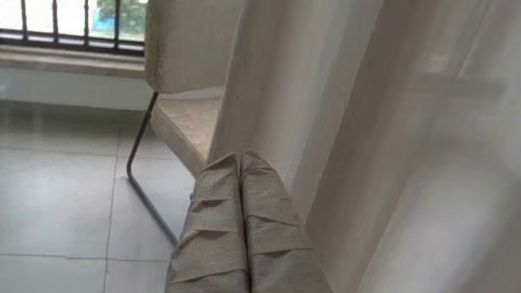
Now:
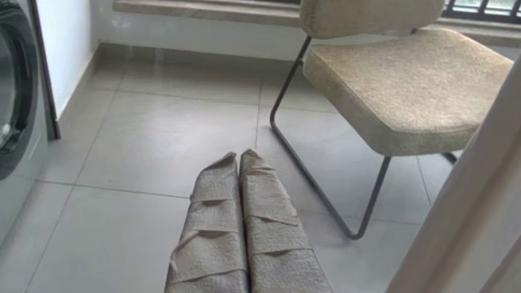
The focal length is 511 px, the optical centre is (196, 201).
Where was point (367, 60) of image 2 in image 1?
[209, 114]
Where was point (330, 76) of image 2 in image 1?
[174, 130]
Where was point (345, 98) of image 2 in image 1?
[187, 151]
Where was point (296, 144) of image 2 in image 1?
[152, 194]
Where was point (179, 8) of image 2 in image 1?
[31, 61]
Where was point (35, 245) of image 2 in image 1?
out of view
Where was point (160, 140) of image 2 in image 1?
[13, 197]
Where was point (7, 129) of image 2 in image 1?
out of view
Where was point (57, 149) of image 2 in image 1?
out of view
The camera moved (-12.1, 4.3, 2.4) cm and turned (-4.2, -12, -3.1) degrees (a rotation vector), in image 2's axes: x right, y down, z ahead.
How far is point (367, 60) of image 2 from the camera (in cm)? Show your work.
In image 1: (209, 114)
Lens distortion: small
Corrected for the turn = (209, 114) rotated by (4.2, 12, 3.1) degrees = (325, 75)
Shift in x = 325 - 367 = -42 px
Pixels from centre = 325 - 196 = 129 px
Depth = (focal length * move right - pixels from centre * move ahead) / shift = (511 * (-12.1) - 129 * 2.4) / (-42) = (-6183.1 - 309.6) / (-42) = -6492.7 / (-42) = 154.6 cm
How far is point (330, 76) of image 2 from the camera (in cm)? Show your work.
In image 1: (174, 130)
Lens distortion: small
Corrected for the turn = (174, 130) rotated by (4.2, 12, 3.1) degrees = (287, 92)
Shift in x = 287 - 330 = -43 px
Pixels from centre = 287 - 196 = 91 px
Depth = (focal length * move right - pixels from centre * move ahead) / shift = (511 * (-12.1) - 91 * 2.4) / (-43) = (-6183.1 - 218.4) / (-43) = -6401.5 / (-43) = 148.9 cm
